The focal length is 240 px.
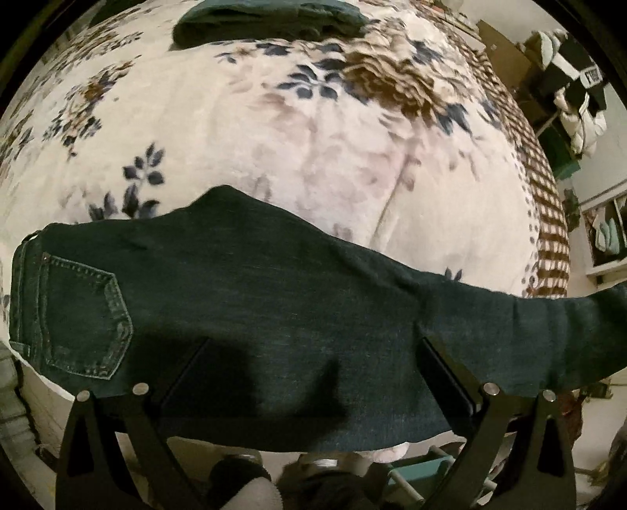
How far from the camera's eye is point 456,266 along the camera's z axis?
0.739 ft

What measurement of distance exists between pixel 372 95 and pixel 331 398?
30.4 cm

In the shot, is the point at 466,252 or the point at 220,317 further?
the point at 466,252

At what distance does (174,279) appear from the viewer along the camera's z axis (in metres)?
0.160

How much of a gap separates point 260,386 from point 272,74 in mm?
315

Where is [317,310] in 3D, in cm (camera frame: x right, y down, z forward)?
(0.0, 3.2, 16.9)

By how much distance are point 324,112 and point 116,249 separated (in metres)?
0.242

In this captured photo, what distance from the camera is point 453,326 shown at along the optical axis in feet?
0.602

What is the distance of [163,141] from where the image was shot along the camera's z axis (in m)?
0.195

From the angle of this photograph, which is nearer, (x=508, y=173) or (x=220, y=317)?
(x=220, y=317)

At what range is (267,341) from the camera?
15.6 centimetres

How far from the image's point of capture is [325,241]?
0.185m

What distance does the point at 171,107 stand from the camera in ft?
0.650

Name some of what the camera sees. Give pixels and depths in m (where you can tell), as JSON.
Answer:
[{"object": "floral bedspread", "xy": [297, 130], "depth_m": 0.213}, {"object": "folded dark garment", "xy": [270, 19]}]

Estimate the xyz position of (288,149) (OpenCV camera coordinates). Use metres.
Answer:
(-0.027, -0.110, 0.211)

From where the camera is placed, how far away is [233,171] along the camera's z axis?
20.1cm

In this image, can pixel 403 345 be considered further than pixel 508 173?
No

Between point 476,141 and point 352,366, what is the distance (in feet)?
1.026
